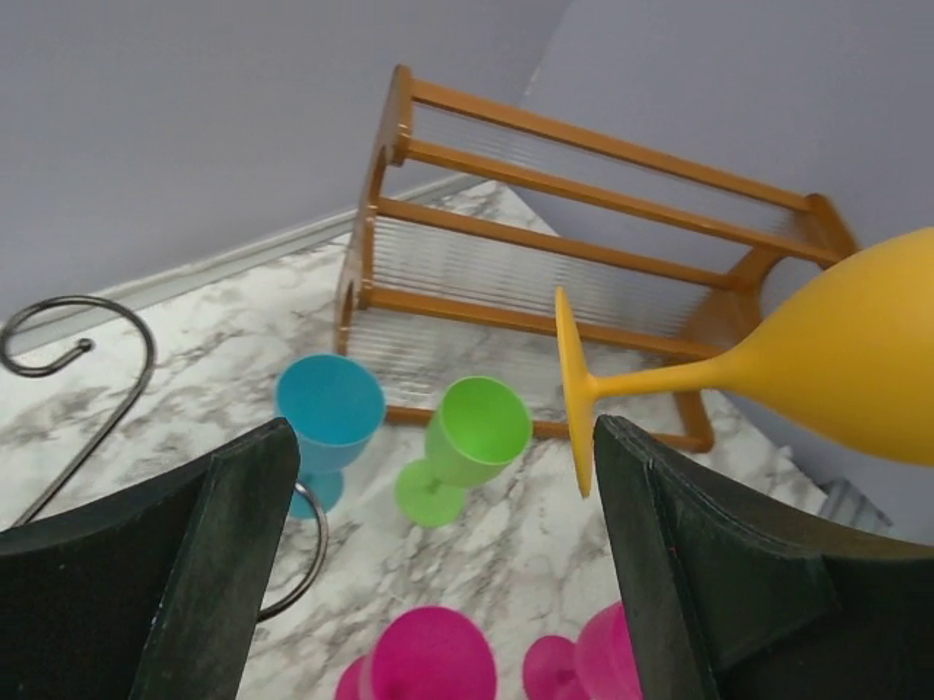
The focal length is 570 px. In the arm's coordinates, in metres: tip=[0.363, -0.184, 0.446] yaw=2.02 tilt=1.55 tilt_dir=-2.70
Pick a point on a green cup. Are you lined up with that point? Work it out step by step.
Green cup: at (477, 433)
Going straight down, the gripper lands at: (284, 688)
Gap right in the picture: about 0.131 m
Gap up in the picture: about 0.205 m
Picture right, in the arm's axes = (cos(yaw), sin(yaw)) = (cos(2.02), sin(2.02)) = (-0.434, 0.901)
Picture up, in the arm's axes = (-sin(yaw), cos(yaw)) = (-0.901, -0.434)
Move = gap right * picture right + gap up * picture up = 0.131 * (-0.434, 0.901) + 0.205 * (-0.901, -0.434) = (-0.242, 0.029) m
Goal = tip + move = (0.363, -0.184) + (-0.242, 0.029) = (0.121, -0.155) m
Distance to move = sqrt((-0.242)^2 + 0.029^2) = 0.244 m
Lined up (within 0.02 m)? 0.244 >= 0.02, so no
